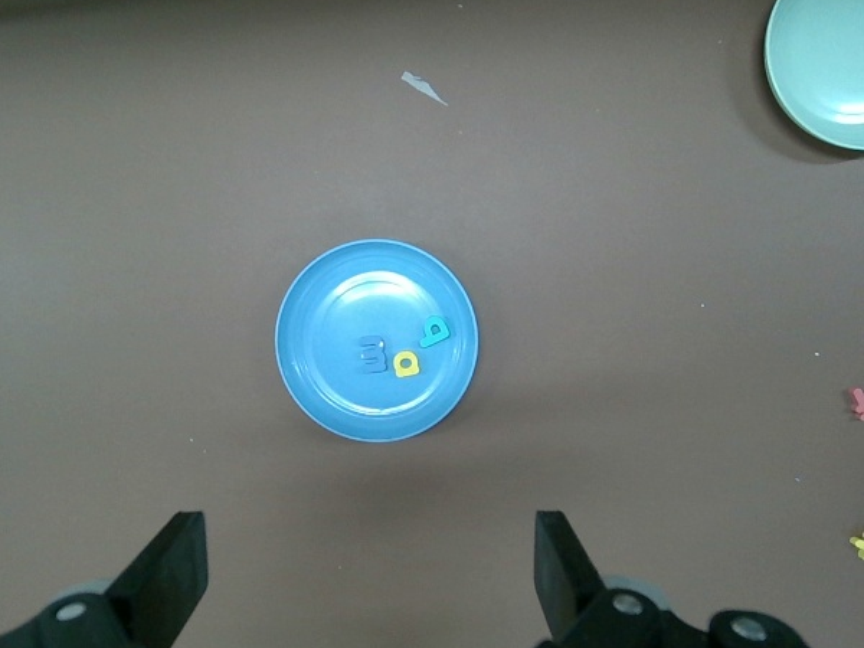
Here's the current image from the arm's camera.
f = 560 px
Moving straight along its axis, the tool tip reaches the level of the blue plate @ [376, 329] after 40 cm.
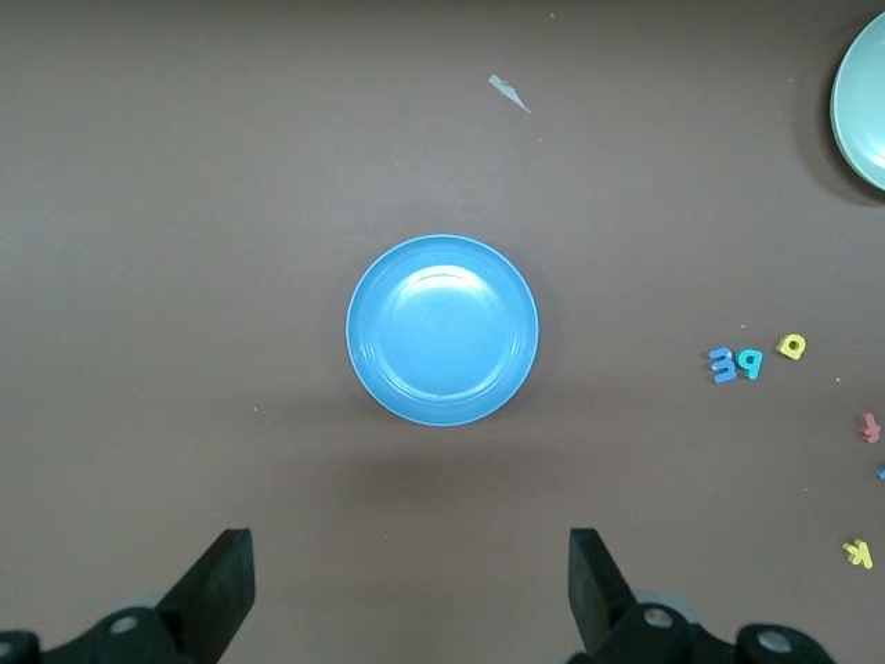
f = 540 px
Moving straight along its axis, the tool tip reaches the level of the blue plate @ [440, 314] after 41 cm.
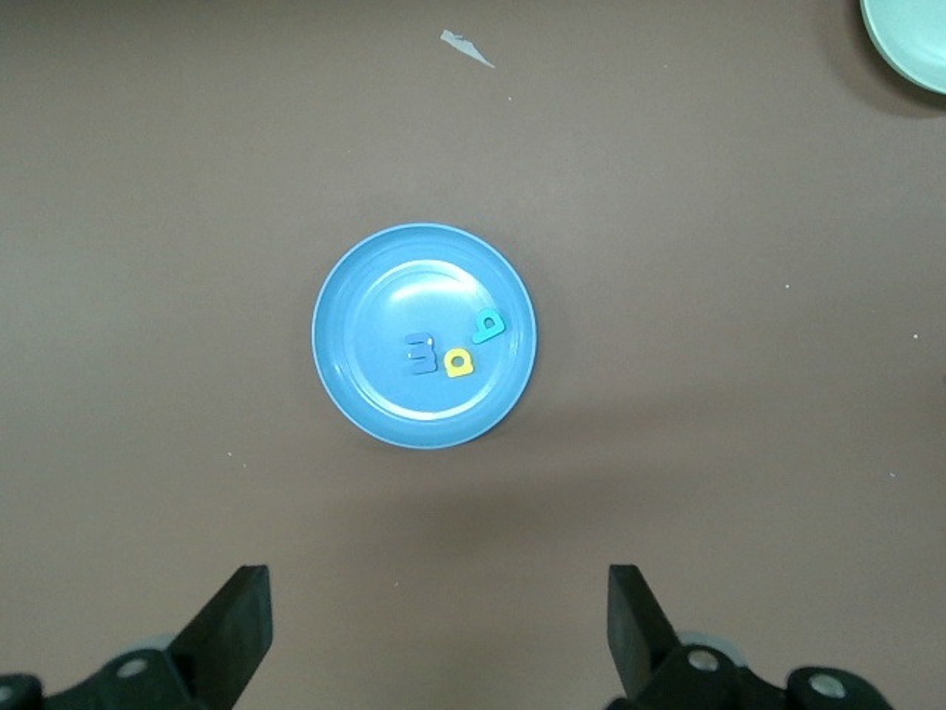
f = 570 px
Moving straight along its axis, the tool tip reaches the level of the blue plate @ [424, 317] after 36 cm.
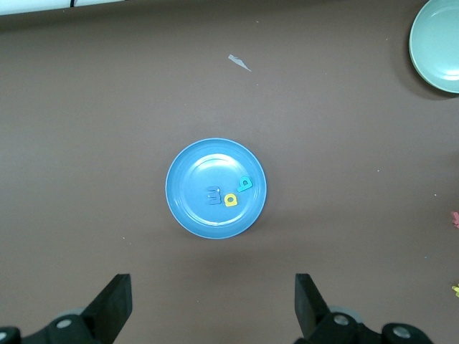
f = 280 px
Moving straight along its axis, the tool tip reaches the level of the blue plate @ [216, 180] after 40 cm.
